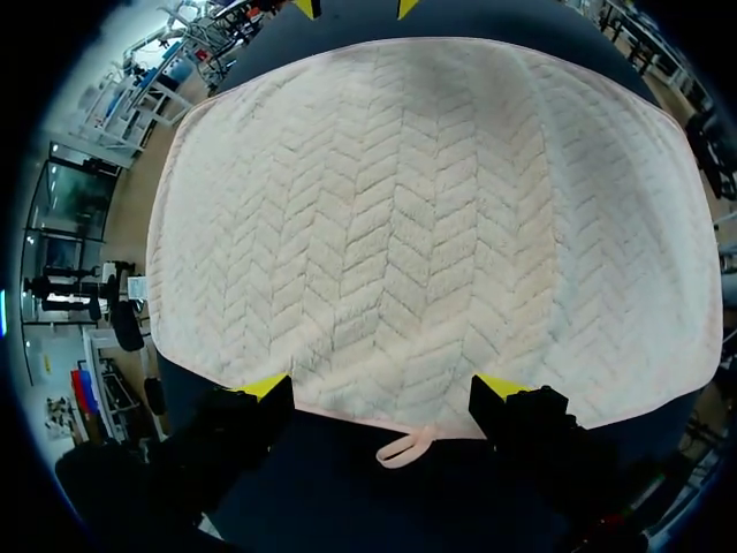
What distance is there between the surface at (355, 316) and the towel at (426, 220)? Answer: Estimated: 2.8 inches.
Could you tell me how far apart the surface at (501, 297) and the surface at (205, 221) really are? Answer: Roughly 9.9 inches.
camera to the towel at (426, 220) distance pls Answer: Its depth is about 5.5 inches.
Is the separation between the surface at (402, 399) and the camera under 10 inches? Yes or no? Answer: yes
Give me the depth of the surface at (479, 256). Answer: That's 5.2 inches.
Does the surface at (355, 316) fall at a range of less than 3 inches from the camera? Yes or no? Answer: no
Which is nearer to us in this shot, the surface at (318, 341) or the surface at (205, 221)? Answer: Closer: the surface at (318, 341)
